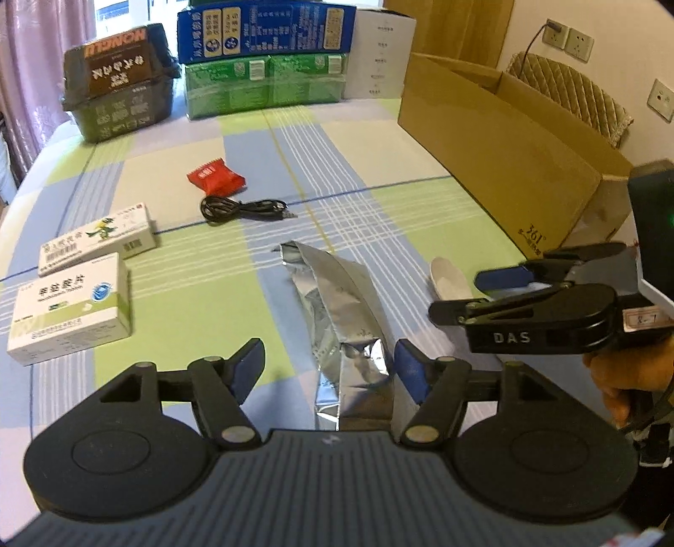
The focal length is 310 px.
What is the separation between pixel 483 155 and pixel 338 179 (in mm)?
175

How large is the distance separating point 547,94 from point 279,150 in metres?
0.809

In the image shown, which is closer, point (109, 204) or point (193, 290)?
point (193, 290)

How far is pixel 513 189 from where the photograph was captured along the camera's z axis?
0.958 feet

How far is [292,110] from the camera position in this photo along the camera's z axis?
47.2 cm

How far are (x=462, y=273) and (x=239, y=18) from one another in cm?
45.2

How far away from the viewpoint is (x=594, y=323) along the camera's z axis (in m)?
0.102

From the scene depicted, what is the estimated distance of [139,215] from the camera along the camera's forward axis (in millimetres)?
249

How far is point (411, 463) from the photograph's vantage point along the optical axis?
51 millimetres

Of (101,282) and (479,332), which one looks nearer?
(479,332)

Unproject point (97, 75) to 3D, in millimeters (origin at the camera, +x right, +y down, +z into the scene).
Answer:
(-336, -277, 291)

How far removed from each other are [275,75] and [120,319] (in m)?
0.419

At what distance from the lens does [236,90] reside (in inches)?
16.47

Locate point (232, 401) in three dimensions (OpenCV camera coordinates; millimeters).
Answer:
(-25, 34, 73)

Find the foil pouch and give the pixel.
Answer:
(341, 319)

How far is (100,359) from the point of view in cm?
18.3

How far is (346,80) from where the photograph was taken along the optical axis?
1.630 ft

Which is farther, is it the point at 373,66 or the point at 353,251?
the point at 373,66
